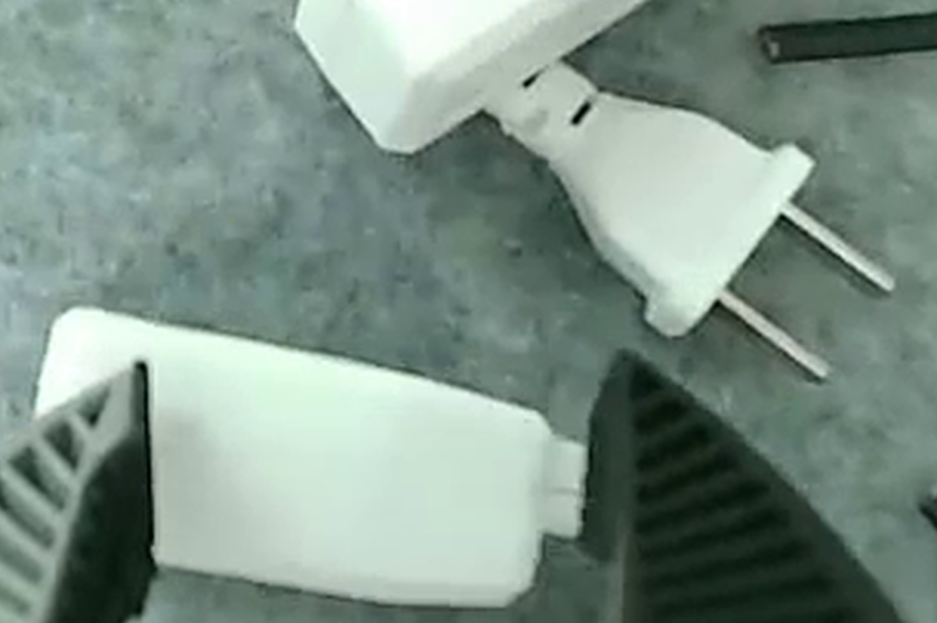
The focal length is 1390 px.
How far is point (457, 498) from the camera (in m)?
0.133
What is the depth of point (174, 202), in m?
0.160
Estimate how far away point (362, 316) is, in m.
0.161
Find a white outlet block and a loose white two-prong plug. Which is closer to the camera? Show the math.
White outlet block: pixel (319, 488), depth: about 13.0 cm
Loose white two-prong plug: pixel (688, 211), depth: about 15.5 cm
Comparison: 13.0 < 15.5
Answer: white outlet block
